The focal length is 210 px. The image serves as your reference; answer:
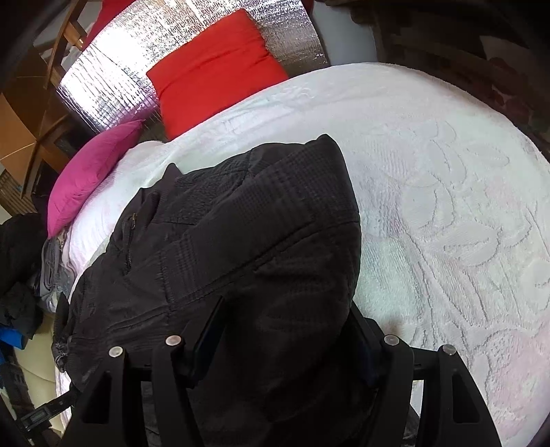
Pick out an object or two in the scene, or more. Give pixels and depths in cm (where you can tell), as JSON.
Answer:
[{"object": "red cushion", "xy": [213, 65], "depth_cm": 42.4}, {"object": "magenta pillow", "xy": [89, 171]}, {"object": "bedspread", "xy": [447, 189], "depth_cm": 12.6}]

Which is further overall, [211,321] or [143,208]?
[143,208]

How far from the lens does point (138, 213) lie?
0.249 metres

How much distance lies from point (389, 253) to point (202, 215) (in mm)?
153

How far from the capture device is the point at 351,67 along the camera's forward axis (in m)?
0.331

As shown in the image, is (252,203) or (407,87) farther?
(407,87)

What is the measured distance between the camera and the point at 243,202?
0.128 metres

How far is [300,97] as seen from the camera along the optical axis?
29.7cm

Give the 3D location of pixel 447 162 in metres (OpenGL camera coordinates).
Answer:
(0.154, 0.071, -0.136)

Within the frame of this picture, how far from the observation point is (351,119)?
213 mm

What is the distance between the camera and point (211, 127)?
14.52 inches

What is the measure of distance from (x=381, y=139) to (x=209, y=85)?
0.512 metres

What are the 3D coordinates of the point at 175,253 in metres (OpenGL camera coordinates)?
(-0.081, -0.011, -0.150)

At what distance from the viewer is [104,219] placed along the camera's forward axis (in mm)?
392

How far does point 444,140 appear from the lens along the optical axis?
5.76 inches

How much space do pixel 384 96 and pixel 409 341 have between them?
0.988ft

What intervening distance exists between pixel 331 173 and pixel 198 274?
0.343 ft

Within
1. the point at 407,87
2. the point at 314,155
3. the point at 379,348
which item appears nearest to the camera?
the point at 379,348
